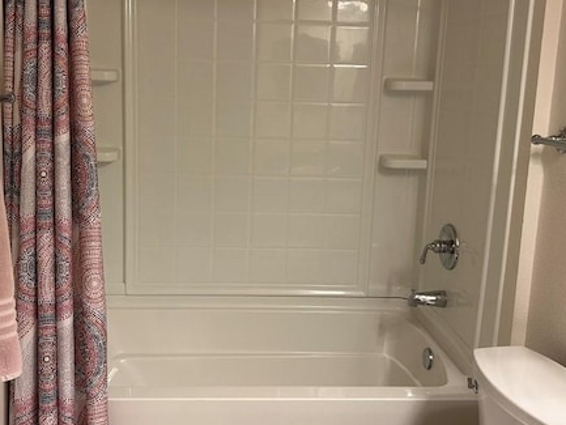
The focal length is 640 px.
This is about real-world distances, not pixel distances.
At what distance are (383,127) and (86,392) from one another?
153cm

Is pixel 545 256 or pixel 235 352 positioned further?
pixel 235 352

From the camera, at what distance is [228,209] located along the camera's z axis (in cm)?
259

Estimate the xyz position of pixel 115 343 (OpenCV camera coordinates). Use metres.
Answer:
(-0.66, 0.52, 2.52)

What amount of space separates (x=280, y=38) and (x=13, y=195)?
1265mm

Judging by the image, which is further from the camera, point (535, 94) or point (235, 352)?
point (235, 352)

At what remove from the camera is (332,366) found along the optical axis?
262cm

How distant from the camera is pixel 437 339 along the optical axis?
2.33 m

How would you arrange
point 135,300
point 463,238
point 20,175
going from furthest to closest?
point 135,300, point 463,238, point 20,175

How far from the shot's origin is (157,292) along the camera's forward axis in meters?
2.62

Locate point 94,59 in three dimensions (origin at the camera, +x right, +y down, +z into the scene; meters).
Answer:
(-0.72, -0.59, 2.40)

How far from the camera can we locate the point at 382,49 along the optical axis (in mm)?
2517

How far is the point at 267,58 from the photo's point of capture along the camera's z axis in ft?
8.12

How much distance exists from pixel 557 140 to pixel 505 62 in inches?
14.8

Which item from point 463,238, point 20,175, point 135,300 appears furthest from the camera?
point 135,300

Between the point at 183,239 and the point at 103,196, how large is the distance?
36cm

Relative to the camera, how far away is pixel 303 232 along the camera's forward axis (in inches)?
104

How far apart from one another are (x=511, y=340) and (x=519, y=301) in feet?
0.40

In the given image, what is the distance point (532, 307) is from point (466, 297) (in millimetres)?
347

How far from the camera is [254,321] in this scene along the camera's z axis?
2612 mm

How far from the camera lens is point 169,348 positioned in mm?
2568

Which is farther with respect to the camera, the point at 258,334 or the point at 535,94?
the point at 258,334

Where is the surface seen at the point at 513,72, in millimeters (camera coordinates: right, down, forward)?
(660, -402, 1840)
